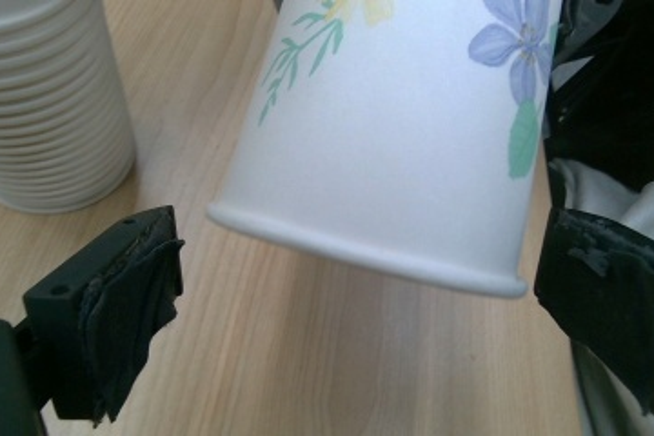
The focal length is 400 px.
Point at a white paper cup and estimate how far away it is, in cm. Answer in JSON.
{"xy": [380, 173], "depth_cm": 6.1}
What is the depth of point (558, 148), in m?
0.354
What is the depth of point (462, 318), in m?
0.213
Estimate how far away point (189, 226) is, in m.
0.198
